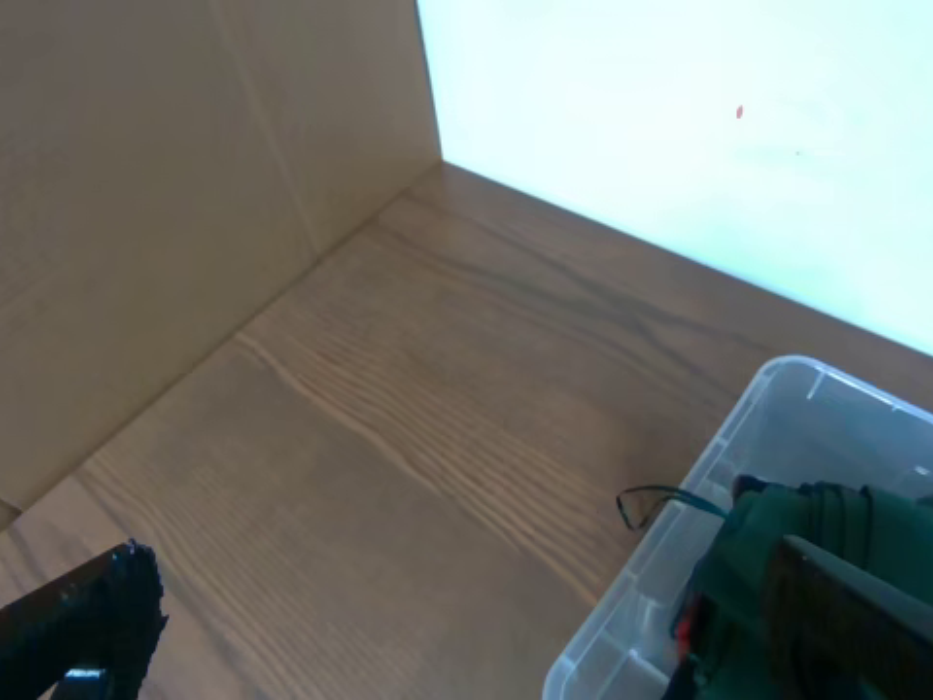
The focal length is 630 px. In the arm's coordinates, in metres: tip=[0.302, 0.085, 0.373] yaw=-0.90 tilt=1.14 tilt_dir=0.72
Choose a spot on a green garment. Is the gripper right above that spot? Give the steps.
Green garment: pixel (908, 545)
Going straight down, the gripper lands: below the image
Offset right in the image ≈ 0.205 m
Offset up in the image ≈ 0.086 m
Image right, in the arm's axes = (cos(yaw), sin(yaw)) = (cos(-0.90), sin(-0.90)) = (0.622, -0.783)
Image up, in the arm's axes = (-sin(yaw), cos(yaw)) = (0.783, 0.622)
Move = offset right × image right + offset up × image up = 0.205 × (0.622, -0.783) + 0.086 × (0.783, 0.622) = (0.195, -0.107) m
Target = tip + move = (0.302, 0.085) + (0.195, -0.107) = (0.497, -0.022) m
Length of the move = √(0.195² + (-0.107)²) = 0.222 m
Lined up (within 0.02 m)? 0.222 ≥ 0.02, so no
